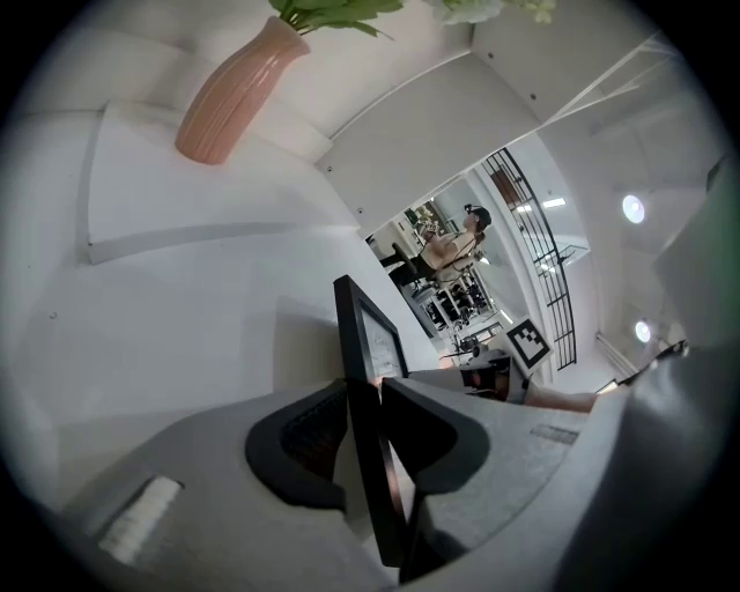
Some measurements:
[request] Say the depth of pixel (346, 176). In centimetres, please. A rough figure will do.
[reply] 35
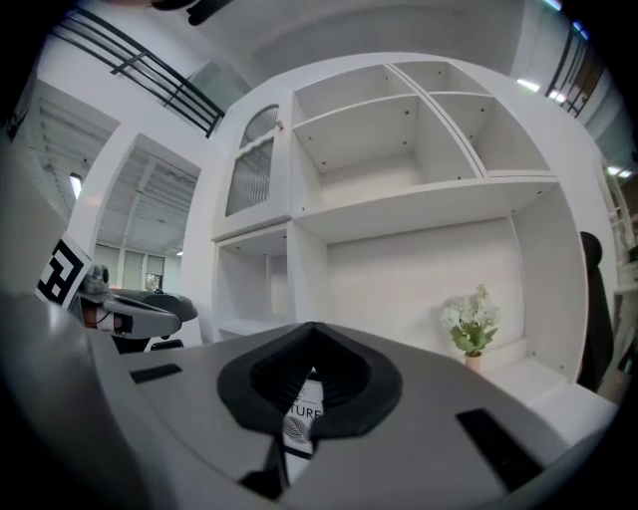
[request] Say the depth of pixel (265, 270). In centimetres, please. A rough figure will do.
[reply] 60
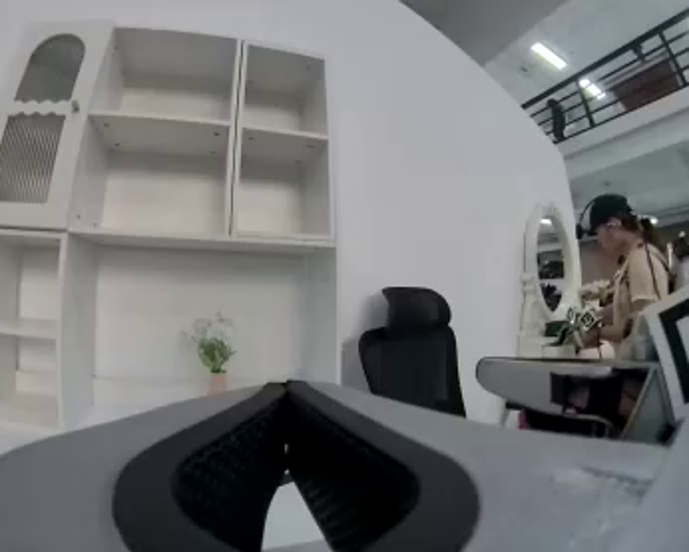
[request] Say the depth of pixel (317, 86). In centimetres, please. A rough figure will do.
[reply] 89
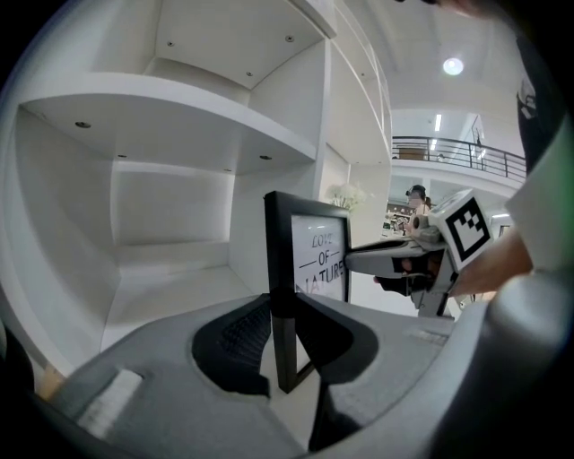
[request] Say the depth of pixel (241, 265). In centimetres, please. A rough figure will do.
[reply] 29
